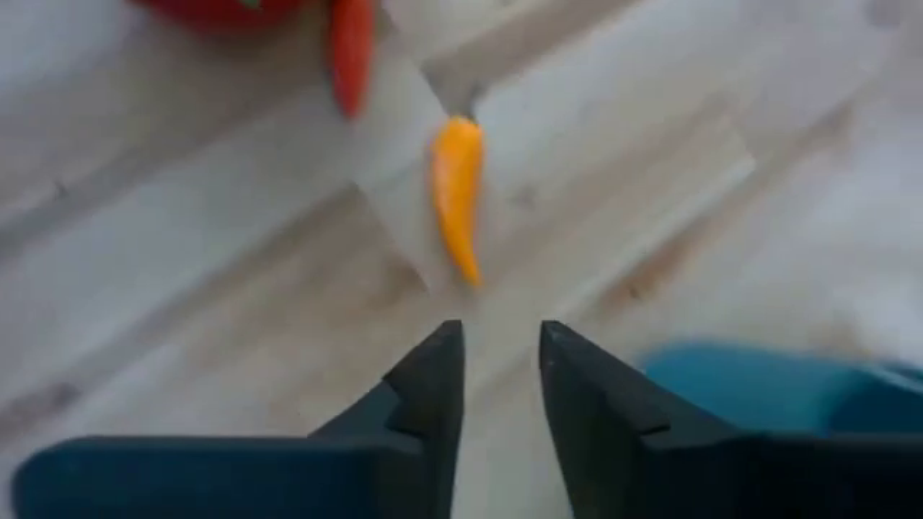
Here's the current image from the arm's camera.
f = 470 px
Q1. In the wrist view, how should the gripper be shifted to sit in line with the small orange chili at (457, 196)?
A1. 1.2 cm to the left and 2.3 cm up

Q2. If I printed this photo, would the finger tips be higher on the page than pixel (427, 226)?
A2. no

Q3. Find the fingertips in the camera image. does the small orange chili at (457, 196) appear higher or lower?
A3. higher

